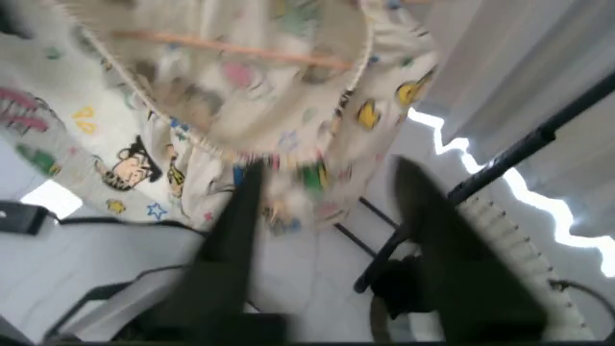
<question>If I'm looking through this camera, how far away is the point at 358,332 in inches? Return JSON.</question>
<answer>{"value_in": 39.2}</answer>
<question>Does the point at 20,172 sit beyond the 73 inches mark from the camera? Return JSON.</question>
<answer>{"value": false}</answer>
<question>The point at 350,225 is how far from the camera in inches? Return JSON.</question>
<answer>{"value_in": 44.2}</answer>
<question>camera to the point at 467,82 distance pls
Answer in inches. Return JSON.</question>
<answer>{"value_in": 41.8}</answer>
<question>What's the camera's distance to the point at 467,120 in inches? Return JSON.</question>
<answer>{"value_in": 43.5}</answer>
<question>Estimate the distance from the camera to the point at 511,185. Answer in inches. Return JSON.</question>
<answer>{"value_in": 47.7}</answer>
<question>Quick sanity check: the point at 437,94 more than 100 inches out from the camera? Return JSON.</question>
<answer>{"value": false}</answer>
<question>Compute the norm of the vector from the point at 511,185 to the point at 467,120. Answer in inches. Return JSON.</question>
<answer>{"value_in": 13.7}</answer>
